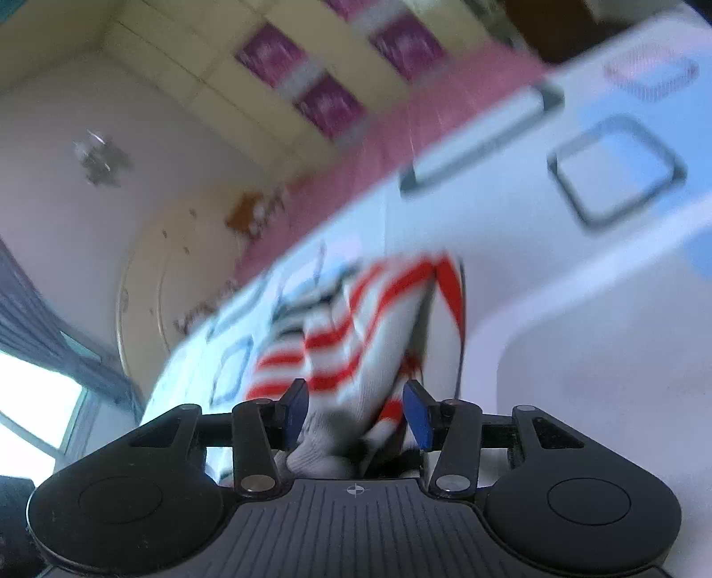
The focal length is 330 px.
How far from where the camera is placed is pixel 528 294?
0.223 m

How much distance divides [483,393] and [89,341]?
5.357 feet

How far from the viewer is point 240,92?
7.055 ft

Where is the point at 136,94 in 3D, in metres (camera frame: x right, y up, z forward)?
(-1.725, 1.734, 1.851)

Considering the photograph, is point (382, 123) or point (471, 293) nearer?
point (471, 293)

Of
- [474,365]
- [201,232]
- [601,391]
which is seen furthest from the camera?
[201,232]

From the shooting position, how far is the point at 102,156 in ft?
4.746

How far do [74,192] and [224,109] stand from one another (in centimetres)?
145.1

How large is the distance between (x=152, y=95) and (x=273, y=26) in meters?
1.133

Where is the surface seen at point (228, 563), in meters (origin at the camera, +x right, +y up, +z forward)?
(-0.019, -0.039, 0.038)

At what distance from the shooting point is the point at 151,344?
1.399 m

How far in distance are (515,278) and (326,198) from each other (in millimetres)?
1574

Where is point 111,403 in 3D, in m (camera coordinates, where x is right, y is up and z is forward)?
(-1.071, -0.417, 1.171)

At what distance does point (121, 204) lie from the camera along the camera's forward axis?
61.48 inches

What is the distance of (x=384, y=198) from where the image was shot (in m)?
0.514

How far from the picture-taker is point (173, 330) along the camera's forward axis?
4.976 feet

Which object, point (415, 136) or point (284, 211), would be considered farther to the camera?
point (284, 211)

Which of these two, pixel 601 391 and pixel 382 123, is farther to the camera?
pixel 382 123

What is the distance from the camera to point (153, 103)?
77.00 inches

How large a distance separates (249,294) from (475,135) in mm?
565

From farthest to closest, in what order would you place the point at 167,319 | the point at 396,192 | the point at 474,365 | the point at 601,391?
the point at 167,319, the point at 396,192, the point at 474,365, the point at 601,391

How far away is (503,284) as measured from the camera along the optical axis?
0.804ft

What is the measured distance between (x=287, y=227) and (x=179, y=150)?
1.125 m
